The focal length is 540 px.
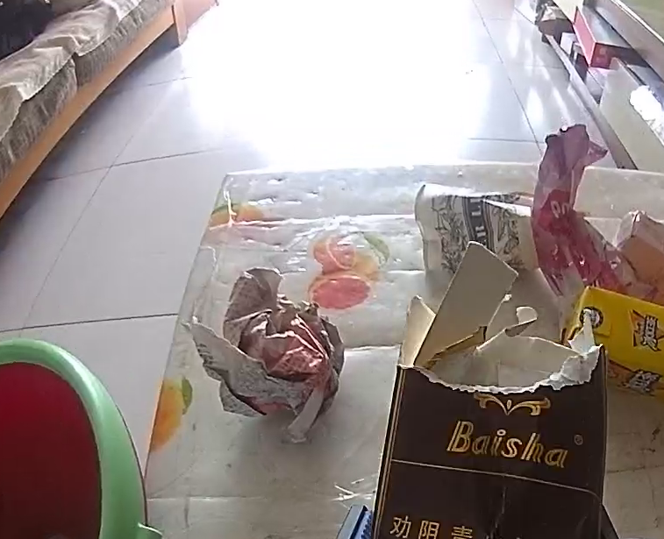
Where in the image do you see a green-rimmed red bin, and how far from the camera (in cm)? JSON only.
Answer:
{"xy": [117, 465], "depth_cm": 24.9}

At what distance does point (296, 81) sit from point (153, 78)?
2.079 feet

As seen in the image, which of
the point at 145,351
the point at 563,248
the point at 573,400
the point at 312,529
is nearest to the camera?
the point at 573,400

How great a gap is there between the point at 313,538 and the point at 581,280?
22.5 centimetres

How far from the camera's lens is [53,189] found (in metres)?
1.43

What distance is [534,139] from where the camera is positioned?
136.5 centimetres

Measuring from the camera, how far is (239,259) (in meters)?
0.40

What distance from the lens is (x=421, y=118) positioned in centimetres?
147.2

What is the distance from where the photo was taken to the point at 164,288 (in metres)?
1.05

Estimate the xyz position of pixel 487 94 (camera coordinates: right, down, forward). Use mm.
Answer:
(448, -565, 1588)

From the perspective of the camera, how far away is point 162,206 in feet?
4.17

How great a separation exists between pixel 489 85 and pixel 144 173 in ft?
3.51

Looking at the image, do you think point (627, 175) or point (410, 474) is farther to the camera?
point (627, 175)

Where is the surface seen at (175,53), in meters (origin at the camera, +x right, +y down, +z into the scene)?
(-0.711, -0.939, 2.141)

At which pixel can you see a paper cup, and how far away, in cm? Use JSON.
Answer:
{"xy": [468, 229], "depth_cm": 35.4}

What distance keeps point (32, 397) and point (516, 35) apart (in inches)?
87.62

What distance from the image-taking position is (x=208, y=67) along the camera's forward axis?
195.8cm

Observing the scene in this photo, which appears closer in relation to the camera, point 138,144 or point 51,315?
point 51,315

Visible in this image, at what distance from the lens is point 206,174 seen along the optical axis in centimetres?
134.9
